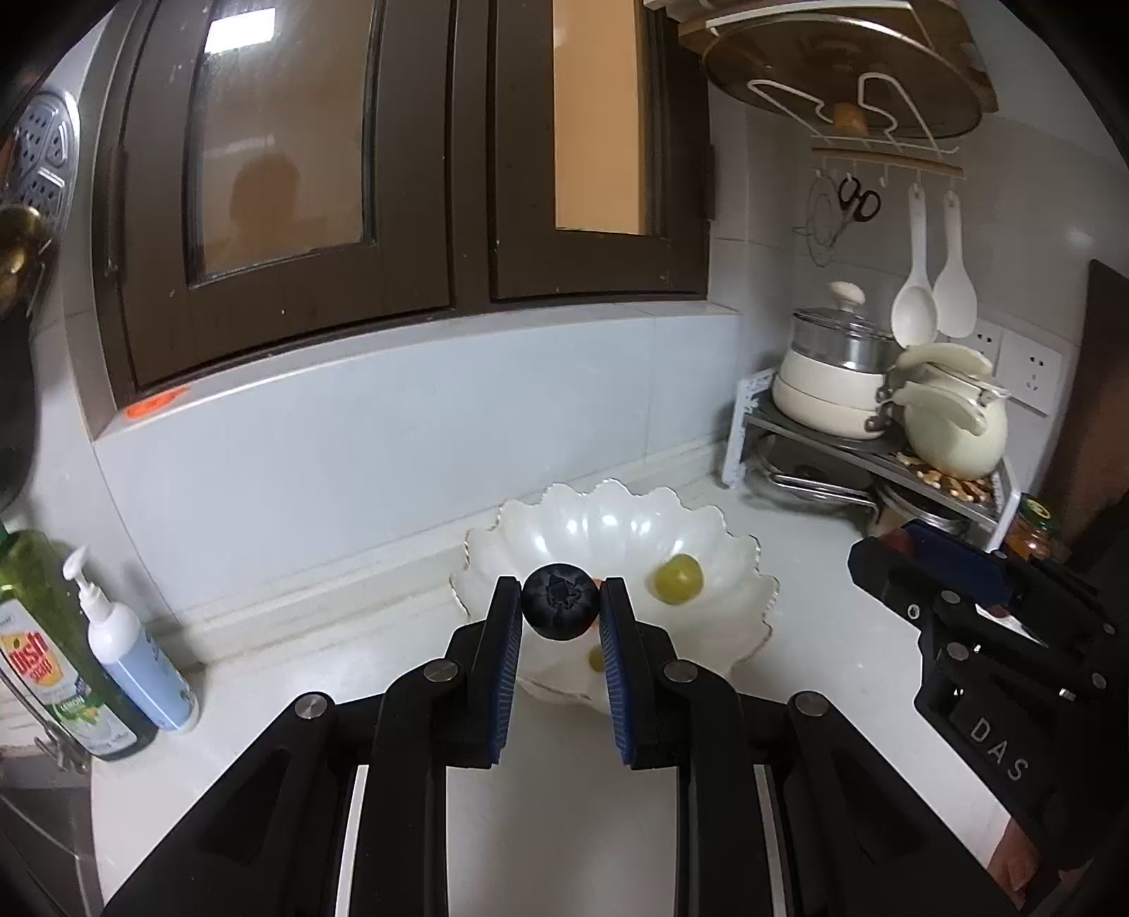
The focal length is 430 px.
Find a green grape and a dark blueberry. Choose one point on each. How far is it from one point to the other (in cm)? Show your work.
Green grape: pixel (678, 579), depth ≈ 38.6 cm
Dark blueberry: pixel (559, 611), depth ≈ 11.5 cm
Gap in the image plane ≈ 12.4 cm
Depth gap = 38.6 - 11.5 = 27.1 cm
Total distance = sqrt(gap in the image plane^2 + depth gap^2) = sqrt(12.4^2 + 27.1^2) = 29.8 cm
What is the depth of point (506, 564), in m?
0.425
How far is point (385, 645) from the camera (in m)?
0.366
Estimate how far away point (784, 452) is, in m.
0.646
